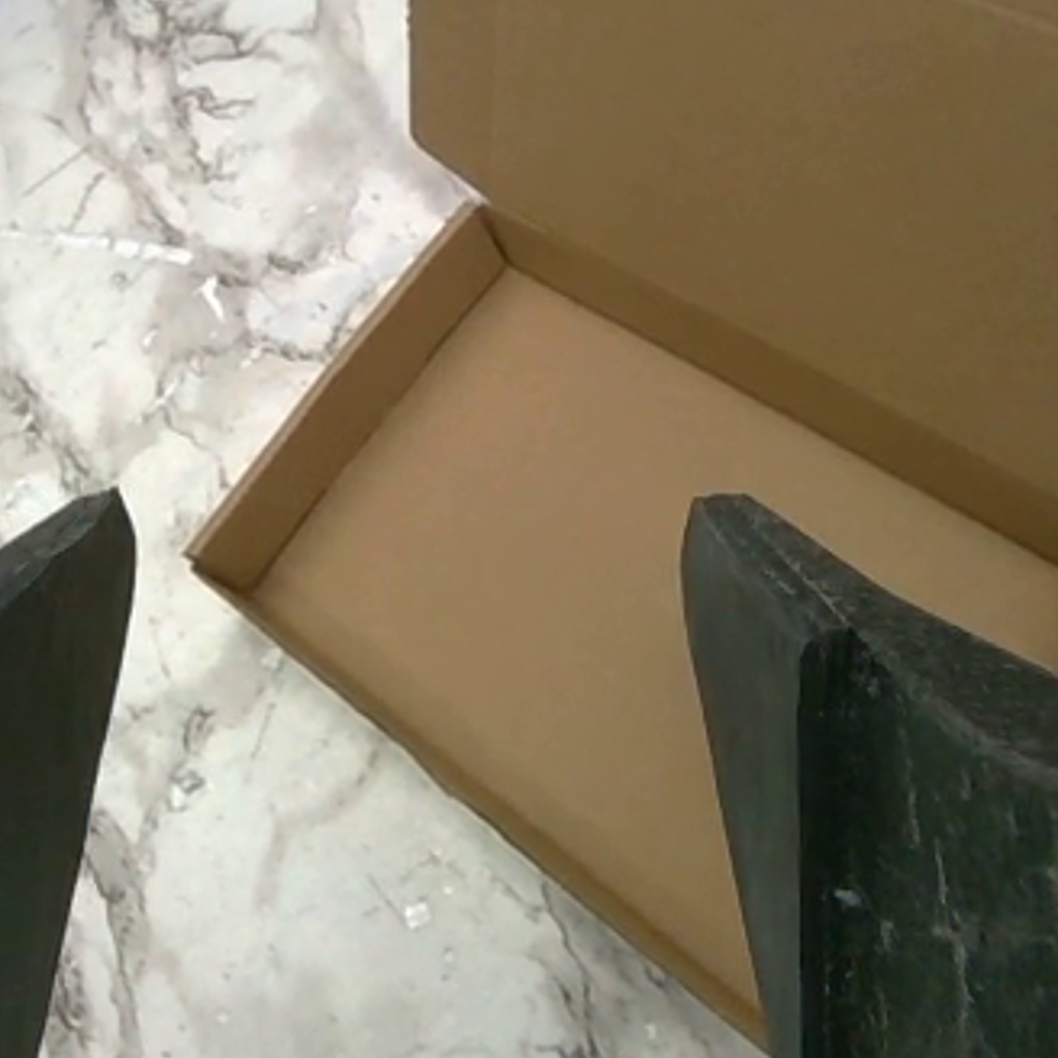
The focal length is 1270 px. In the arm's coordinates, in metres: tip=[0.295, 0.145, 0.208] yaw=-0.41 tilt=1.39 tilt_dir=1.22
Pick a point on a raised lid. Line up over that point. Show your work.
Raised lid: at (943, 130)
Spot straight below the gripper: (673, 796)
Gap right in the image ≈ 0.082 m
Gap up in the image ≈ 0.108 m
Image right, in the arm's axes = (cos(yaw), sin(yaw)) = (cos(-0.41), sin(-0.41)) = (0.917, -0.399)
Image up, in the arm's axes = (-sin(yaw), cos(yaw)) = (0.399, 0.917)
Move = gap right · image right + gap up · image up = 0.082 · (0.917, -0.399) + 0.108 · (0.399, 0.917) = (0.118, 0.066) m
New position = tip + move = (0.295, 0.145) + (0.118, 0.066) = (0.413, 0.211) m
Length of the move = √(0.118² + 0.066²) = 0.135 m
Already lined up (within 0.02 m)? 0.135 ≥ 0.02, so no
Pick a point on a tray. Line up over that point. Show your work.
Tray: at (508, 517)
Spot straight below the gripper: (673, 796)
Gap right in the image ≈ -0.039 m
Gap up in the image ≈ 0.078 m
Image right, in the arm's axes = (cos(yaw), sin(yaw)) = (cos(-0.41), sin(-0.41)) = (0.917, -0.399)
Image up, in the arm's axes = (-sin(yaw), cos(yaw)) = (0.399, 0.917)
Move = gap right · image right + gap up · image up = -0.039 · (0.917, -0.399) + 0.078 · (0.399, 0.917) = (-0.005, 0.087) m
New position = tip + move = (0.295, 0.145) + (-0.005, 0.087) = (0.290, 0.232) m
Length of the move = √((-0.005)² + 0.087²) = 0.087 m
Already lined up (within 0.02 m)? 0.087 ≥ 0.02, so no
